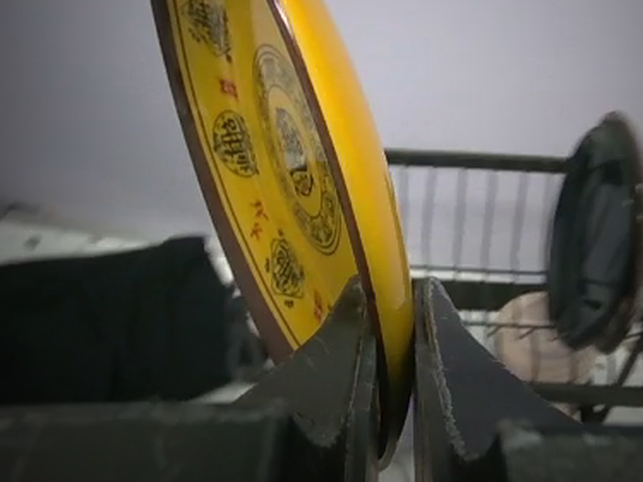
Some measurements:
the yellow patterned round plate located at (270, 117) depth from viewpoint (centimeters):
20.4
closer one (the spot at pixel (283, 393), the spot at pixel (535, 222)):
spot at pixel (283, 393)
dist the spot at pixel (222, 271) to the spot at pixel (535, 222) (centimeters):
35.5
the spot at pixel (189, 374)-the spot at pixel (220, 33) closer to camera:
spot at pixel (220, 33)
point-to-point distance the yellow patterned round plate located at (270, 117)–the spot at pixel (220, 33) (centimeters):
2.8
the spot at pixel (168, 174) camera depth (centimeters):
77.5
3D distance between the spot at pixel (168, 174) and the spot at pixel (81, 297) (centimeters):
16.4
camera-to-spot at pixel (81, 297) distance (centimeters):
77.1
